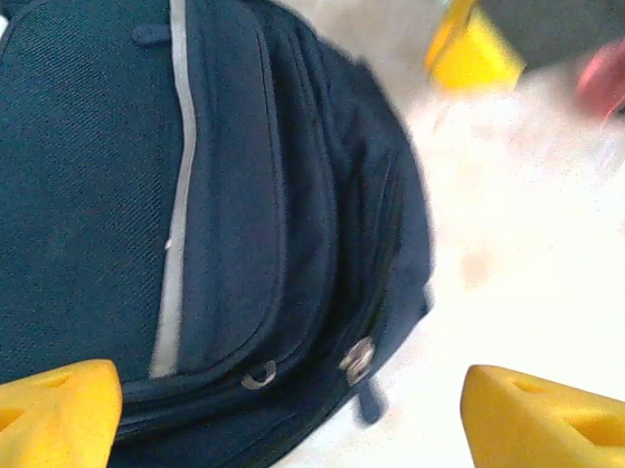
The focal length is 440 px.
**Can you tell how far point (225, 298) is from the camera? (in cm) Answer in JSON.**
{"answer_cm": 19.3}

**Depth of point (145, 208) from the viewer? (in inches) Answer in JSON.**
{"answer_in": 8.3}

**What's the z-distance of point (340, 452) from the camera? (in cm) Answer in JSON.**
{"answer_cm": 22.5}

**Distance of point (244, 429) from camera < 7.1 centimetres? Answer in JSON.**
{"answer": false}

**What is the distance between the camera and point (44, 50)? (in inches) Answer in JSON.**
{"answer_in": 9.8}

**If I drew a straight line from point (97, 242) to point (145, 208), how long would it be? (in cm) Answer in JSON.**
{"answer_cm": 2.8}

